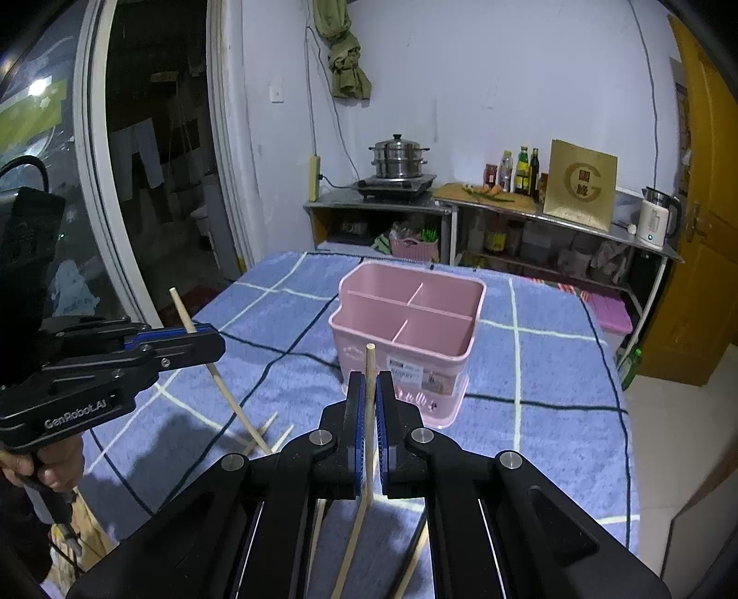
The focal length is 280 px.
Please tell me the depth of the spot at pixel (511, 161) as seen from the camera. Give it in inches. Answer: 46.9 in.
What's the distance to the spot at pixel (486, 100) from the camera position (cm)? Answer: 108.6 cm.
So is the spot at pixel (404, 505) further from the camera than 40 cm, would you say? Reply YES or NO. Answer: NO.
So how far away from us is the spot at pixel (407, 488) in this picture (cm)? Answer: 6.7 cm.
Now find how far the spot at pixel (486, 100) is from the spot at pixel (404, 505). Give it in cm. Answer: 165.4 cm.
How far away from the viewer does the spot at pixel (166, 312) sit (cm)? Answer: 190.6 cm.
